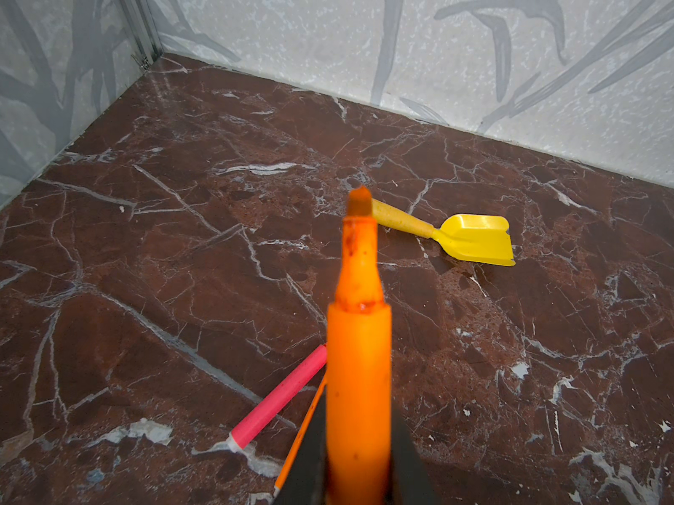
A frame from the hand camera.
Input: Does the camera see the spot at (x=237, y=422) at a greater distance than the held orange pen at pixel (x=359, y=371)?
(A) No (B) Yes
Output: (B)
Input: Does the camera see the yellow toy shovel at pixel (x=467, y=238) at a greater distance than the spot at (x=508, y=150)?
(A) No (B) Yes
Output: (A)
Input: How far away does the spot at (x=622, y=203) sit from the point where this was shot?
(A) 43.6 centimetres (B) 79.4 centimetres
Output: (A)
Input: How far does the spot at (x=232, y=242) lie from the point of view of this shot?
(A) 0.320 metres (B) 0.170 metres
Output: (A)
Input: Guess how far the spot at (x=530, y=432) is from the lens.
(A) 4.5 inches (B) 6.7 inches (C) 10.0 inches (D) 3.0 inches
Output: (C)
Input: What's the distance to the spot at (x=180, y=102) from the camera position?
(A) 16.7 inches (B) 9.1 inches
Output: (A)
